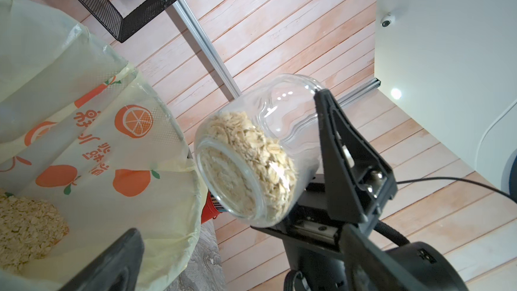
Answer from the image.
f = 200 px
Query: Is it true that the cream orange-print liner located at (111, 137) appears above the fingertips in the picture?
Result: yes
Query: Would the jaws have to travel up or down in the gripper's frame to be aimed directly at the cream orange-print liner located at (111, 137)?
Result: down
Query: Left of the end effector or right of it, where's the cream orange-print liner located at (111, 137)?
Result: left
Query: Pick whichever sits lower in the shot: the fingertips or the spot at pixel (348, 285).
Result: the spot at pixel (348, 285)
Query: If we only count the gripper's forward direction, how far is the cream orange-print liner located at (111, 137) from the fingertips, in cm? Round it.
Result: 19
